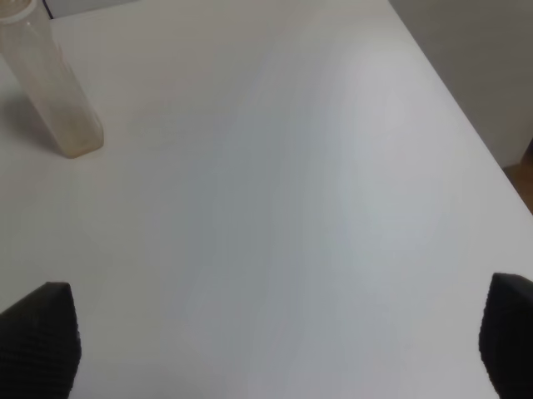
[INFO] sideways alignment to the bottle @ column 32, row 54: left: 18.8 cm
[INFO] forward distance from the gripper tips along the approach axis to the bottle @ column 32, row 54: 31.9 cm
